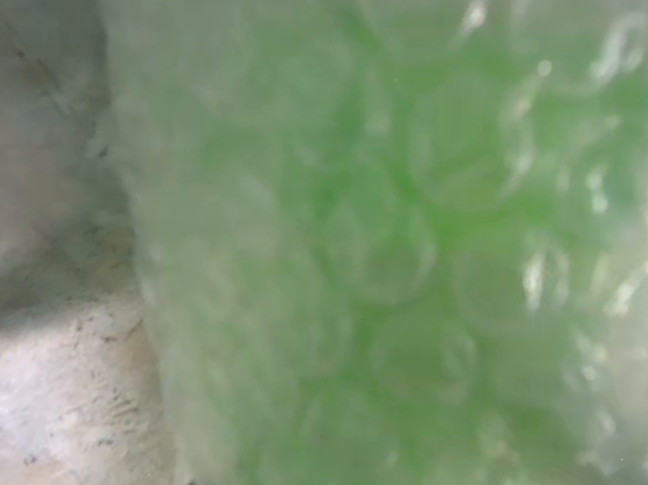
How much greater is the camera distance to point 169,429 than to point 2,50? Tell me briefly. Around 4.7 centimetres, I think.
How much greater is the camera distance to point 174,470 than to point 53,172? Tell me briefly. Around 4.3 centimetres, I think.
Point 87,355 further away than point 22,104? Yep.
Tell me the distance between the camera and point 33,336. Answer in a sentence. Its depth is about 11.7 centimetres.
